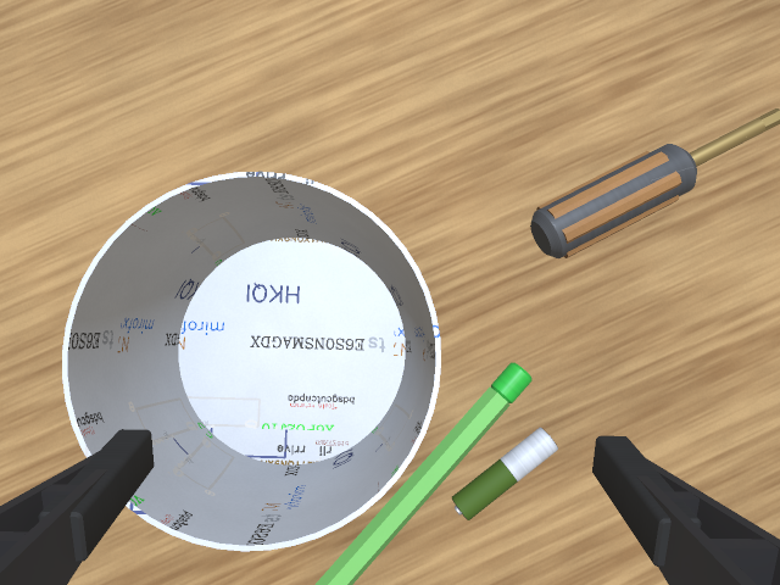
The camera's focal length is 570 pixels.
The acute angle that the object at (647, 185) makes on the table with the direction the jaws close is 28°.
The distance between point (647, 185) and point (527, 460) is 112 millimeters.
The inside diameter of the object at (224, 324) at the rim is 97 millimeters.
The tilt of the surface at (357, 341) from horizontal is 0°.
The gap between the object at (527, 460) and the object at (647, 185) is 66 millimeters.
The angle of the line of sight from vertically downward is 4°.
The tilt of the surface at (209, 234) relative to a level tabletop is 85°.
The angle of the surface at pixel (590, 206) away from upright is 83°.
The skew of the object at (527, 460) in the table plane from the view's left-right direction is 37°.
